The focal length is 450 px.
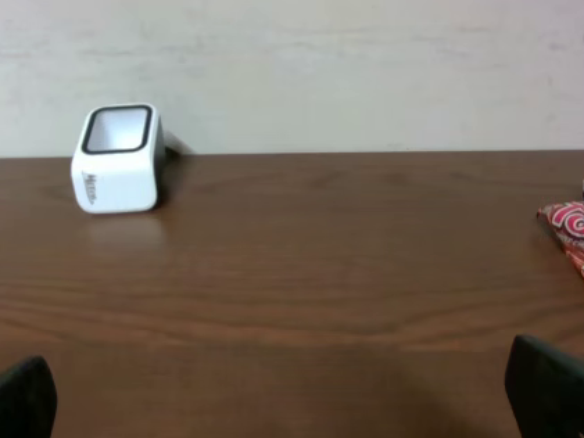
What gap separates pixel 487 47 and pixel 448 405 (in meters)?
0.432

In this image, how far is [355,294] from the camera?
36.6 cm

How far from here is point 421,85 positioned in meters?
0.564

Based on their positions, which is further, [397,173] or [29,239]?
[397,173]

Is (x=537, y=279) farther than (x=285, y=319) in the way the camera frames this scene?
Yes

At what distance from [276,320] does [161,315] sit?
91 mm

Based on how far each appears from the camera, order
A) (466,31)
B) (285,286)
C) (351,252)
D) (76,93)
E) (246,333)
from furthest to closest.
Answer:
(76,93) > (466,31) > (351,252) > (285,286) > (246,333)

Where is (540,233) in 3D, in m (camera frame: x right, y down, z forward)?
(0.235, 0.014, 0.438)

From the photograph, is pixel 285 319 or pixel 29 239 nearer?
pixel 285 319

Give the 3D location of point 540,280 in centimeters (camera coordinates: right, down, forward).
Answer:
(20.3, 5.1, 37.7)

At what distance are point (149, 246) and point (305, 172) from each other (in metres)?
0.220

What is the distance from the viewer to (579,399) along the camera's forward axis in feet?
0.246

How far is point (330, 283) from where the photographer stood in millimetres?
379

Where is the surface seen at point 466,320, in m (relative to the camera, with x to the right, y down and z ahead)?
(0.129, 0.075, 0.338)

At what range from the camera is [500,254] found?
0.410 m

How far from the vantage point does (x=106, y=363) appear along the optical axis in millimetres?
306

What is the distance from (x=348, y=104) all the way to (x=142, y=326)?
1.250ft

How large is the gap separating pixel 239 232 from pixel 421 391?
23.1 centimetres

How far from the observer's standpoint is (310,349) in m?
0.316

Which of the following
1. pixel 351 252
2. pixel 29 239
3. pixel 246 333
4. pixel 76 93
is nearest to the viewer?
pixel 246 333

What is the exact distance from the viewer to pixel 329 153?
612 millimetres

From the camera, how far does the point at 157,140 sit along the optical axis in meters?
0.503

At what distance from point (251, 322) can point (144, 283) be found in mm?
108
